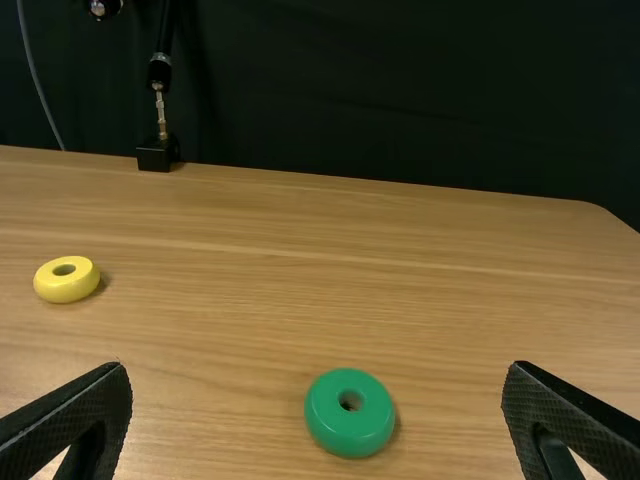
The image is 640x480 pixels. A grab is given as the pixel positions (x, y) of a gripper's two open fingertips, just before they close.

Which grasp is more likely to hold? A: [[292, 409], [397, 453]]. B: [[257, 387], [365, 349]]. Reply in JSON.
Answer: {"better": "A", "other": "misses"}

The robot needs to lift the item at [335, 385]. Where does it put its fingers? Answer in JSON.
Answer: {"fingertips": [[289, 402], [408, 437]]}

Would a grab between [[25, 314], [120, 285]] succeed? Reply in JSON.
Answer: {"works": false, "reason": "slips"}

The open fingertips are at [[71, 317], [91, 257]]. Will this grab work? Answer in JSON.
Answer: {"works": true}

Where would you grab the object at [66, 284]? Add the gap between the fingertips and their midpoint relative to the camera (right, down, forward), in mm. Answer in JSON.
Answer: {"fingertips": [[21, 298], [113, 273]], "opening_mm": 70, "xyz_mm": [-212, 38, 335]}

